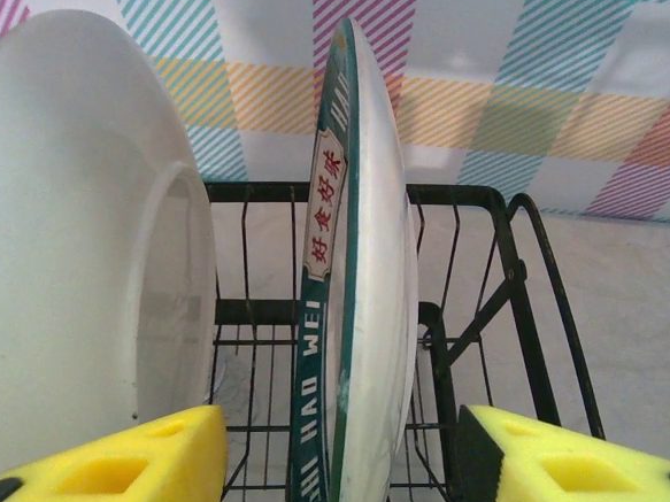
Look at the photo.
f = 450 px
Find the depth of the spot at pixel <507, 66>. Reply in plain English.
Measured from the camera, the spot at pixel <507, 66> is 42.1 centimetres away.
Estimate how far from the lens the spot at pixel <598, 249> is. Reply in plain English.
Relative to the camera, the spot at pixel <598, 249> sits at a depth of 54.2 centimetres.
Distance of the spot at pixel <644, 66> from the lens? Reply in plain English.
Relative to the camera, the spot at pixel <644, 66> sits at a depth of 41.0 centimetres.
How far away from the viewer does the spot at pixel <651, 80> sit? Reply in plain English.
Looking through the camera, the spot at pixel <651, 80> is about 42.1 centimetres away.
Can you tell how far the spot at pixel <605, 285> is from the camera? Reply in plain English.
From the viewpoint of this photo, the spot at pixel <605, 285> is 51.7 centimetres away.
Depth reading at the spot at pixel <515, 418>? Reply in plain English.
From the lens, the spot at pixel <515, 418> is about 8.1 centimetres away.
